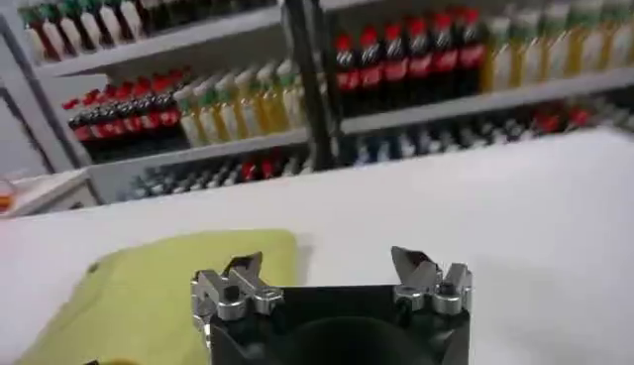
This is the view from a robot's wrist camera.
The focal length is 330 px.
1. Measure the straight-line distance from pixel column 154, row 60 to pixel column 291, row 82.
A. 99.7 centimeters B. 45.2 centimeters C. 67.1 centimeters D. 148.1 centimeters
C. 67.1 centimeters
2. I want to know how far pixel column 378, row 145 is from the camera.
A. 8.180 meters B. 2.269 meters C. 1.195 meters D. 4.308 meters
C. 1.195 meters
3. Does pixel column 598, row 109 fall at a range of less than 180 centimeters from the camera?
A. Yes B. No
A. Yes
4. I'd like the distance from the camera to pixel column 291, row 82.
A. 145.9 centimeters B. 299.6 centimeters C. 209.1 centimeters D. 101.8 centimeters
D. 101.8 centimeters
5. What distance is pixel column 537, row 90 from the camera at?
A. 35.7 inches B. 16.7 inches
A. 35.7 inches
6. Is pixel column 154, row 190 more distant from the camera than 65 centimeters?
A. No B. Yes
B. Yes
